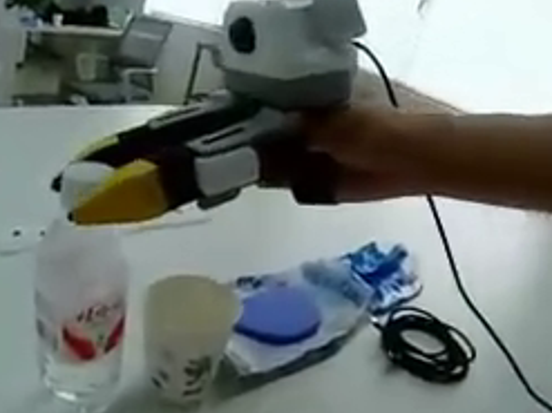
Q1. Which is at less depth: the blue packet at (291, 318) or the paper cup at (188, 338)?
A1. paper cup

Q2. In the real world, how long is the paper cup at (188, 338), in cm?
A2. 9.8

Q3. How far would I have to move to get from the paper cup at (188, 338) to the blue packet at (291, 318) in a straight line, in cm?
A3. 17.0

